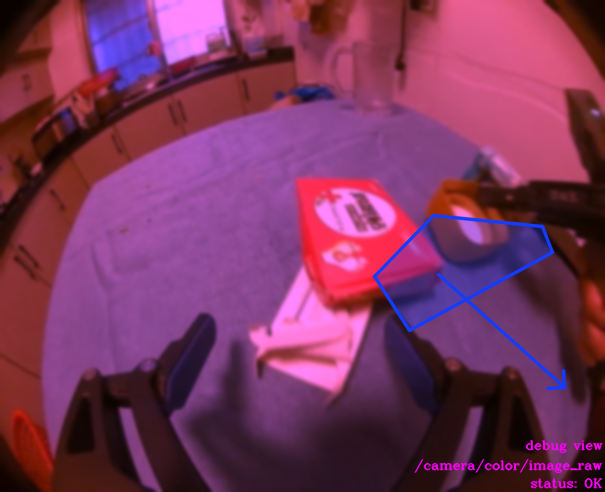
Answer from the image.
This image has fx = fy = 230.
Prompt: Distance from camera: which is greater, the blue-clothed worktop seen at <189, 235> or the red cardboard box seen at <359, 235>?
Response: blue-clothed worktop

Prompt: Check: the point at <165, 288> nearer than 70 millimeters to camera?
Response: no

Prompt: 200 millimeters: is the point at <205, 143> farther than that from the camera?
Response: yes

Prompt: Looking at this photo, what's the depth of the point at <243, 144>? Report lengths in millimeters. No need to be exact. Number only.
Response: 309

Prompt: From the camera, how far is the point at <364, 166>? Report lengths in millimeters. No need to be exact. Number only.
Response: 249

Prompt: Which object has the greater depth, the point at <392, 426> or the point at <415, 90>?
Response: point at <415, 90>

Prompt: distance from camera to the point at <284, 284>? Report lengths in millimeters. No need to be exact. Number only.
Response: 160

